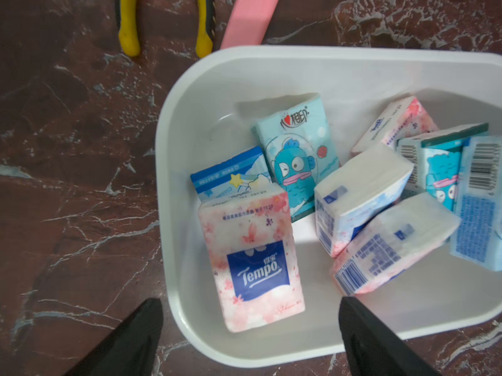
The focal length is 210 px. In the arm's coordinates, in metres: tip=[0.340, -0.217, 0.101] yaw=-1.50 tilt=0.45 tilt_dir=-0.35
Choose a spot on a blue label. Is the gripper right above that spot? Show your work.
Blue label: pixel (260, 270)
Spot straight below the gripper: (241, 275)
Gap right in the image ≈ 0.011 m
Gap up in the image ≈ 0.002 m
Image right, in the arm's axes = (cos(yaw), sin(yaw)) = (cos(-1.50), sin(-1.50)) = (0.071, -0.997)
Image up, in the arm's axes = (-sin(yaw), cos(yaw)) = (0.997, 0.071)
Move = gap right × image right + gap up × image up = 0.011 × (0.071, -0.997) + 0.002 × (0.997, 0.071) = (0.003, -0.011) m
New position = tip + move = (0.340, -0.217) + (0.003, -0.011) = (0.343, -0.228) m
Distance to move = √(0.003² + (-0.011)²) = 0.011 m
Lined up (within 0.02 m)? 0.011 < 0.02, so yes
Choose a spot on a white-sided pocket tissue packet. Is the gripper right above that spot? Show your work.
White-sided pocket tissue packet: pixel (412, 227)
Spot straight below the gripper: (241, 275)
Gap right in the image ≈ 0.097 m
Gap up in the image ≈ 0.026 m
Image right, in the arm's axes = (cos(yaw), sin(yaw)) = (cos(-1.50), sin(-1.50)) = (0.071, -0.997)
Image up, in the arm's axes = (-sin(yaw), cos(yaw)) = (0.997, 0.071)
Move = gap right × image right + gap up × image up = 0.097 × (0.071, -0.997) + 0.026 × (0.997, 0.071) = (0.033, -0.095) m
New position = tip + move = (0.340, -0.217) + (0.033, -0.095) = (0.373, -0.312) m
Distance to move = √(0.033² + (-0.095)²) = 0.101 m
Lined up (within 0.02 m)? 0.101 ≥ 0.02, so no
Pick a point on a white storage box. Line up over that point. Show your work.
White storage box: pixel (467, 86)
Spot straight below the gripper: (241, 275)
Gap right in the image ≈ 0.164 m
Gap up in the image ≈ 0.113 m
Image right, in the arm's axes = (cos(yaw), sin(yaw)) = (cos(-1.50), sin(-1.50)) = (0.071, -0.997)
Image up, in the arm's axes = (-sin(yaw), cos(yaw)) = (0.997, 0.071)
Move = gap right × image right + gap up × image up = 0.164 × (0.071, -0.997) + 0.113 × (0.997, 0.071) = (0.124, -0.155) m
New position = tip + move = (0.340, -0.217) + (0.124, -0.155) = (0.464, -0.372) m
Distance to move = √(0.124² + (-0.155)²) = 0.198 m
Lined up already (within 0.02 m)? 0.198 ≥ 0.02, so no
